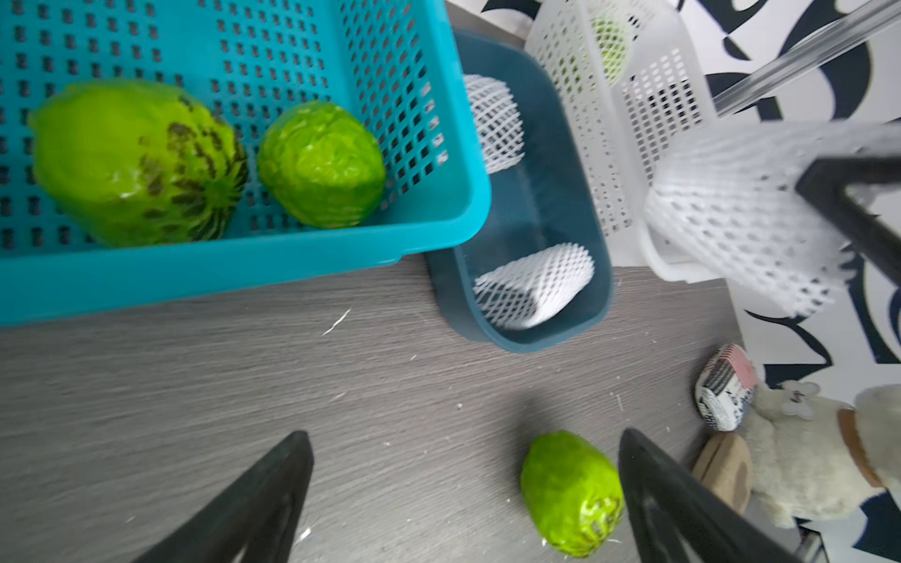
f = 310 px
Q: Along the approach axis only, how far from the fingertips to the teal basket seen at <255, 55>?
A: About 0.209m.
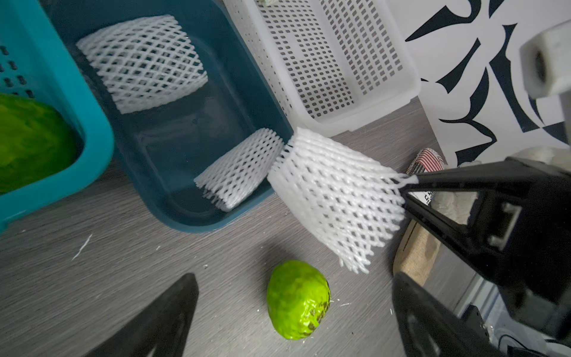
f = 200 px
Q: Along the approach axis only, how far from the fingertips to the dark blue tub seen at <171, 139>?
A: About 0.167m.
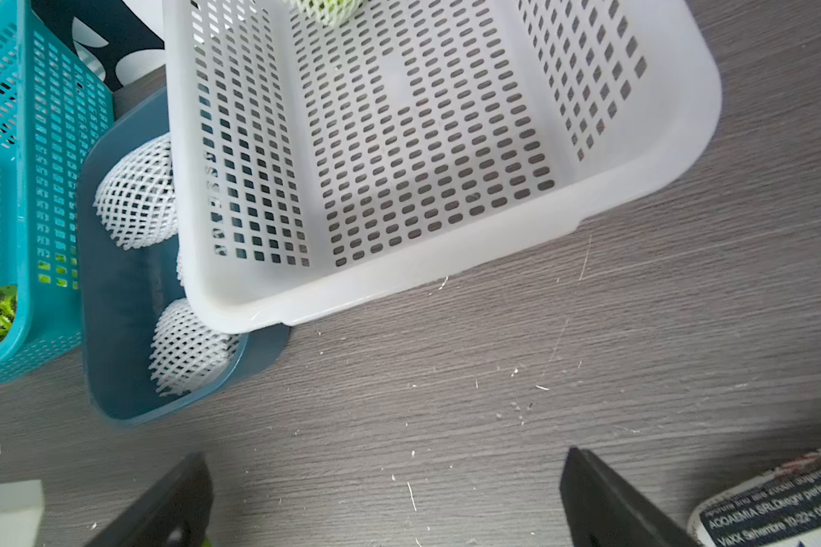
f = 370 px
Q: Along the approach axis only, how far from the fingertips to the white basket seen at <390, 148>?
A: About 0.235m.
